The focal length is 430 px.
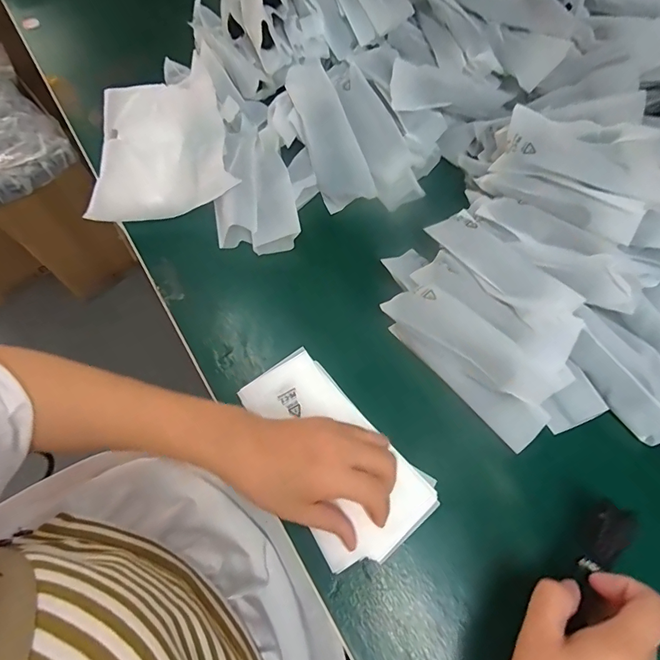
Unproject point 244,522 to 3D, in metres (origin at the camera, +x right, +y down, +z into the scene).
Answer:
(-0.085, 0.190, 0.429)

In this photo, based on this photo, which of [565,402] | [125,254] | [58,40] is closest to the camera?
[565,402]

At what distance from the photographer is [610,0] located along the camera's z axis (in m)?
0.55

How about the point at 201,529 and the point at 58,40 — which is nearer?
the point at 201,529

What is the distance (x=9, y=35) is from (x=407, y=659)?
1521 millimetres

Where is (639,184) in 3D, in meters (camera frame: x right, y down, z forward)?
(0.274, -0.128, 0.371)

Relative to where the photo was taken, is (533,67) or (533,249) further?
(533,67)

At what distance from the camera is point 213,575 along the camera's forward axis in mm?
355

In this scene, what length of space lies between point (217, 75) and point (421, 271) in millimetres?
345

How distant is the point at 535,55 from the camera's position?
456 millimetres

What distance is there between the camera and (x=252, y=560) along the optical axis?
0.41 metres

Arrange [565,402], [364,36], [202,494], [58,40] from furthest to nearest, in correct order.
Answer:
[58,40] > [364,36] > [202,494] > [565,402]

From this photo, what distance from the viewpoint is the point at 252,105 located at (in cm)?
52.7

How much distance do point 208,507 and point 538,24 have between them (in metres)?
0.63

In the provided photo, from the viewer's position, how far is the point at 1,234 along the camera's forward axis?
44.90 inches

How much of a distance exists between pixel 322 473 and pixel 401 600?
0.412 feet

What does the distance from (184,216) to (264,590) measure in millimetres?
390

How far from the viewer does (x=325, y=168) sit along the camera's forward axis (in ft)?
1.60

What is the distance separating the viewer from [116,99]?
53.0 centimetres

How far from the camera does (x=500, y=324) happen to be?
36.1cm

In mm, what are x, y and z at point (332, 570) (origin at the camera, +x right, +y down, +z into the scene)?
(3, 188, 336)

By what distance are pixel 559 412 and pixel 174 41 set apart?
0.93m

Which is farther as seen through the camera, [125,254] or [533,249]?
[125,254]
